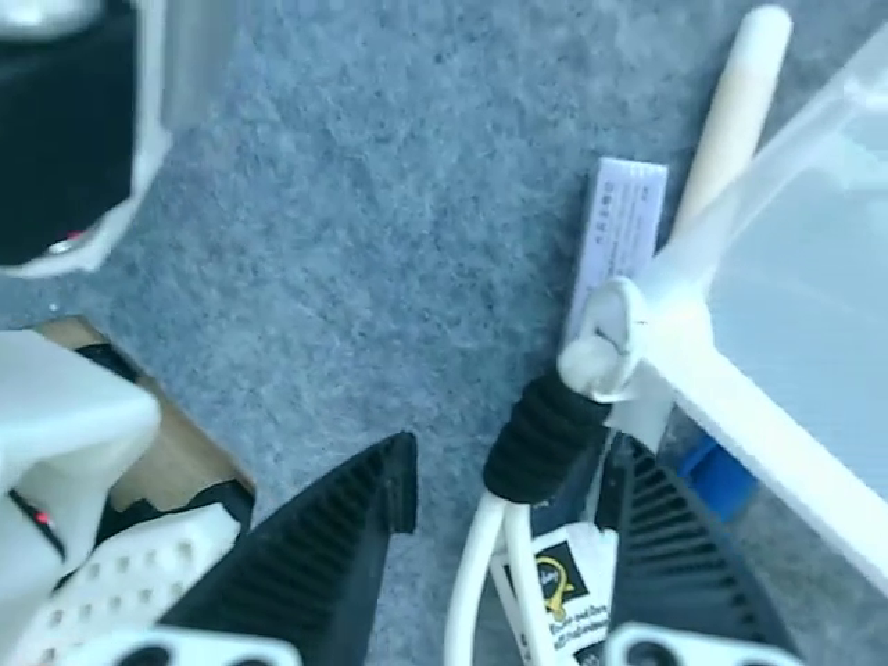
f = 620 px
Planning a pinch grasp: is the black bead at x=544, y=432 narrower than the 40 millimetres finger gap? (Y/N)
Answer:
Y
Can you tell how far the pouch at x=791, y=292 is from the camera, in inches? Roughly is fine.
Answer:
about 6 inches
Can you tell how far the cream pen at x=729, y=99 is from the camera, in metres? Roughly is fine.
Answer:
about 0.14 metres
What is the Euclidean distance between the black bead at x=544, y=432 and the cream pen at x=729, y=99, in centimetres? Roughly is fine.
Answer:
about 9 centimetres
